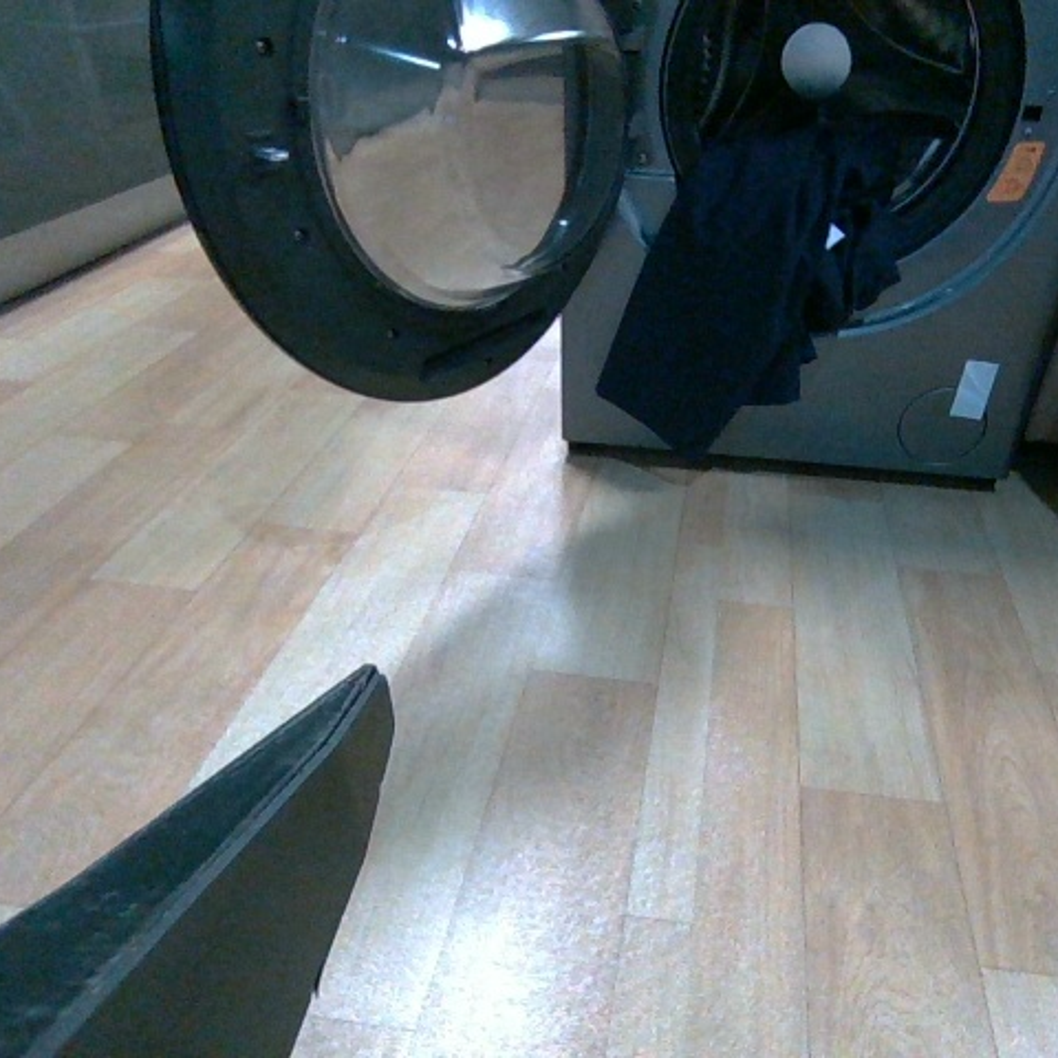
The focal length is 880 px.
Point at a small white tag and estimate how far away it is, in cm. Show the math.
Location: (975, 391)
Endpoints: (965, 418), (984, 361)
Apparent span = √((984 - 965)² + (418 - 361)²) = 60 px
True span ≈ 7.4 cm
Distance = focal length × true span / apparent span = 880 × 7.4 / 60 = 108.5 cm
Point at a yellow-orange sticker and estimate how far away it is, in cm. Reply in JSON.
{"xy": [1015, 181], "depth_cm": 95.7}
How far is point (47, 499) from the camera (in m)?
1.060
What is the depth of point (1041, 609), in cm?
101.2
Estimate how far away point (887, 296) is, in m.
1.048
